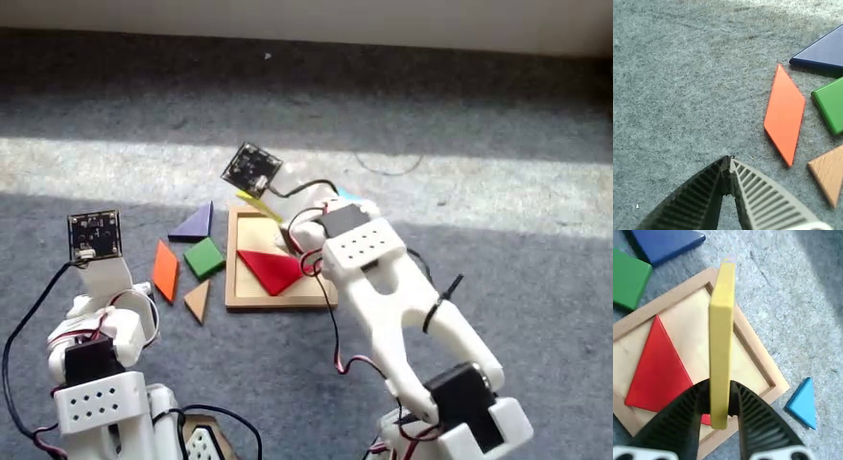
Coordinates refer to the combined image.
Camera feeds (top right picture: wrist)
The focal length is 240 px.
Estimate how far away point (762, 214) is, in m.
0.086
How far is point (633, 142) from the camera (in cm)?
18.6
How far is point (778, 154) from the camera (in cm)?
17.6
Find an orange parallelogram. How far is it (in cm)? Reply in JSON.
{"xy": [785, 119], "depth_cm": 17.0}
